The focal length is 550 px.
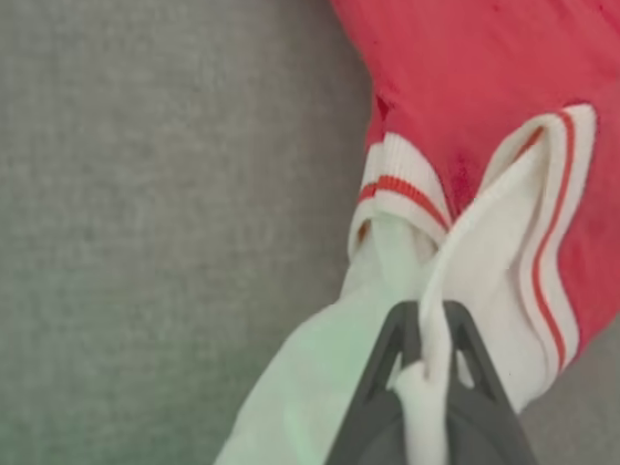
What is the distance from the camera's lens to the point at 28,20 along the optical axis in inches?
5.70

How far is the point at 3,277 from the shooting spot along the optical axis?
12.2 centimetres

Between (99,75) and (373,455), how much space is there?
117 mm

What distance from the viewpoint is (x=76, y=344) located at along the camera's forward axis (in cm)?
12.2

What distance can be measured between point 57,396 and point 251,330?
0.04 metres

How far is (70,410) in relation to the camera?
11.8cm

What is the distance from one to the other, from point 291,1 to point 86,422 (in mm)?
131

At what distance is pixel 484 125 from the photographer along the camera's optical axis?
16.5cm

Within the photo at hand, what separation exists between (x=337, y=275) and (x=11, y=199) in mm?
72

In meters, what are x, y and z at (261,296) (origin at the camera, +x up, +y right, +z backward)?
(-0.015, -0.011, -0.139)

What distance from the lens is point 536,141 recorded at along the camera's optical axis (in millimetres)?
132

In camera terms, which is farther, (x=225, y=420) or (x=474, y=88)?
(x=474, y=88)

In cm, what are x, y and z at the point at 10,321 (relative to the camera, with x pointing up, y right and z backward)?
(-1.7, -5.6, -12.0)

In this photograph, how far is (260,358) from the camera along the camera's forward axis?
134 millimetres

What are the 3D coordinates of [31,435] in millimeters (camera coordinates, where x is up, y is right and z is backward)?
(-38, -51, -115)

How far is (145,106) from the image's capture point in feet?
0.48

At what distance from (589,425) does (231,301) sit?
4.80 inches

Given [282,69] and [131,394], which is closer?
[131,394]

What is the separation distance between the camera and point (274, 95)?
0.533 ft

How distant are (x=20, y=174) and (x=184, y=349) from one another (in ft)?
0.16
